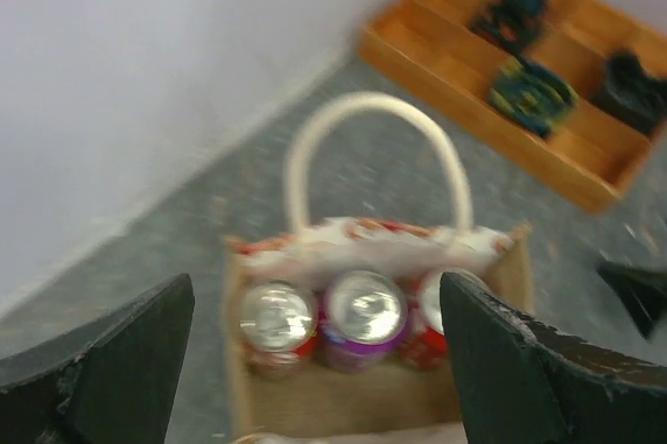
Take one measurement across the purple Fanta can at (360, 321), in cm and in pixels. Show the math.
Real size ≈ 6.0 cm
Edges: (321, 321), (405, 321)
Apparent size = 405 - 321 = 84 px
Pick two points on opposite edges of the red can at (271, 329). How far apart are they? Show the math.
Real size ≈ 5.1 cm
Edges: (241, 329), (315, 329)
Apparent size = 315 - 241 = 74 px
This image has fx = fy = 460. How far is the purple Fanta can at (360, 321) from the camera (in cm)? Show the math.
Distance = focal length × real size / apparent size = 460 × 6.0 / 84 = 32.9 cm
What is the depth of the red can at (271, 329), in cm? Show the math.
Distance = focal length × real size / apparent size = 460 × 5.1 / 74 = 31.7 cm
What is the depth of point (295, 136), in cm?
53.0
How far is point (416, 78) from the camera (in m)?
0.543
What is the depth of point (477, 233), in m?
0.319
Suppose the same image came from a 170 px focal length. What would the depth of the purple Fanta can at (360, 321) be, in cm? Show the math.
Distance = focal length × real size / apparent size = 170 × 6.0 / 84 = 12.1 cm
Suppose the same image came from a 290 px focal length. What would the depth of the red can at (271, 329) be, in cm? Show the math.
Distance = focal length × real size / apparent size = 290 × 5.1 / 74 = 20.0 cm
